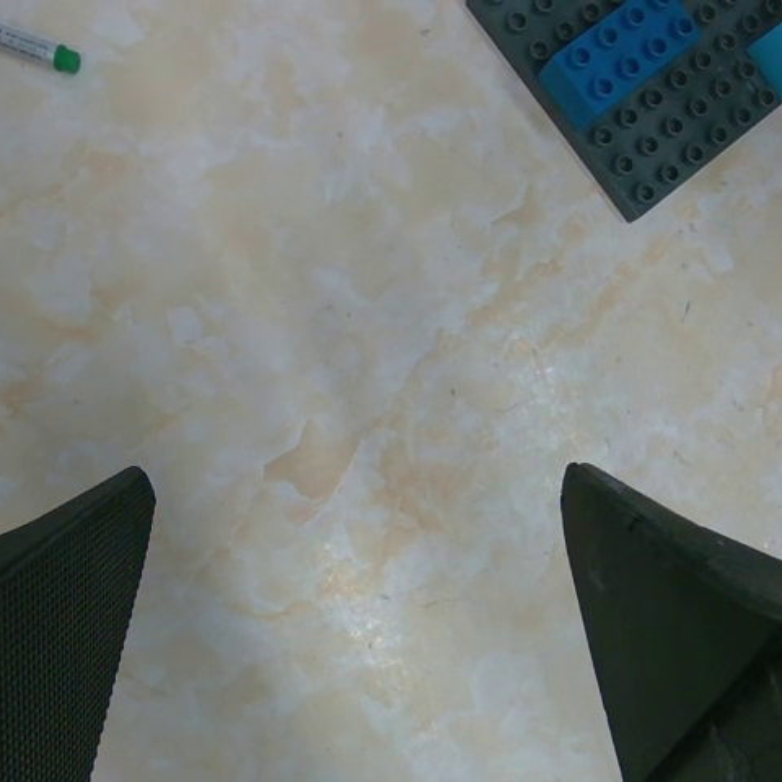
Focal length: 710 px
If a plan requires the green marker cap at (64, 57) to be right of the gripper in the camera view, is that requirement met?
no
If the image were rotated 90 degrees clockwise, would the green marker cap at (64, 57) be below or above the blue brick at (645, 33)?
above
